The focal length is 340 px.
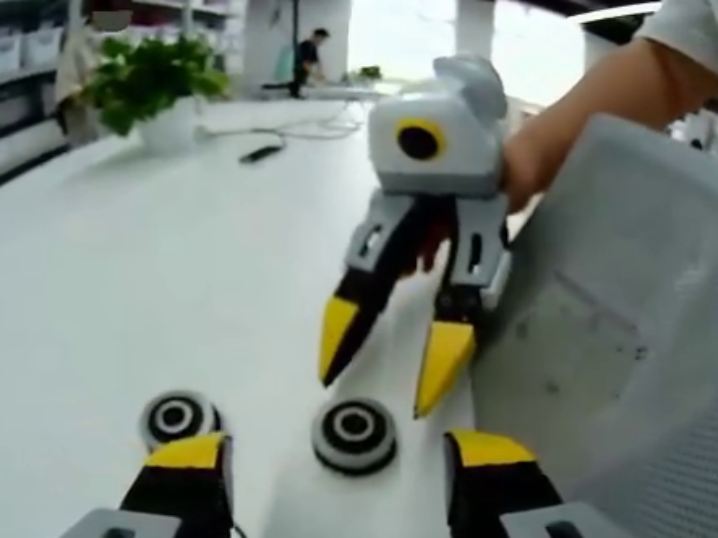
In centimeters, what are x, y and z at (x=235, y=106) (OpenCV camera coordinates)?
(-58.6, -80.0, 147.3)

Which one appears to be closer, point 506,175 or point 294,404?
point 294,404

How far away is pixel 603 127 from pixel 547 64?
205.95 inches

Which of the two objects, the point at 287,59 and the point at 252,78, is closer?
the point at 287,59

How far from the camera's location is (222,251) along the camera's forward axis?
12.37 inches

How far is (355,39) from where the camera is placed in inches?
160.41

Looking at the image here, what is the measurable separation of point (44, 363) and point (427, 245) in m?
0.301

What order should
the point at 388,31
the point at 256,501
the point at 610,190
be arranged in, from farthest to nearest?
the point at 388,31
the point at 610,190
the point at 256,501

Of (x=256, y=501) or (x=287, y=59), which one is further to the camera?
(x=287, y=59)

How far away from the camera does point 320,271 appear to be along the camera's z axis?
297 mm

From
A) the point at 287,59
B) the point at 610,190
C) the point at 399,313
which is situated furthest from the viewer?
the point at 287,59

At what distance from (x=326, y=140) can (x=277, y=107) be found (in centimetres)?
76.9

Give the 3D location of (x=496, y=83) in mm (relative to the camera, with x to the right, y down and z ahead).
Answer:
(79, -104, 163)

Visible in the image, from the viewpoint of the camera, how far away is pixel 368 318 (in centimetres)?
19.9

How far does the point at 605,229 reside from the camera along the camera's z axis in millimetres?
179

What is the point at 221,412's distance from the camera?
0.171 m

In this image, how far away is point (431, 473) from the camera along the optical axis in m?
0.151

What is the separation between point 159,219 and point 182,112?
421 mm

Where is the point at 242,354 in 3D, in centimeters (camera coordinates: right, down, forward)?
(-7.5, 5.5, 21.0)

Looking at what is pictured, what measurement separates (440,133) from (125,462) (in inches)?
9.53

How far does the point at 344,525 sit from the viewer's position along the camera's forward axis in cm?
12.5

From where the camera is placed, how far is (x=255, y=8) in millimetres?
3650

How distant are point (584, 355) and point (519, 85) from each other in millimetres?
5161
